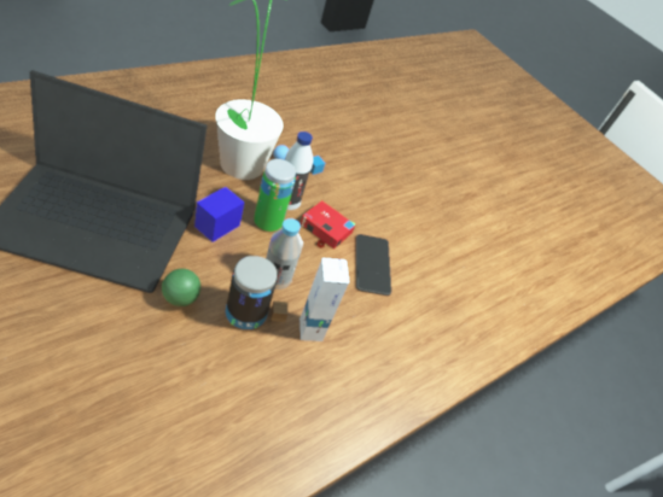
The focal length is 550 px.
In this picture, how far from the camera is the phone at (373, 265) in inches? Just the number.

45.1

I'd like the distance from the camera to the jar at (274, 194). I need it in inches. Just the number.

41.8

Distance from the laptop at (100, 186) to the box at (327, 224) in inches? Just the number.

18.1

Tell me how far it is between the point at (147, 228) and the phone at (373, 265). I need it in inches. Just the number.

17.9

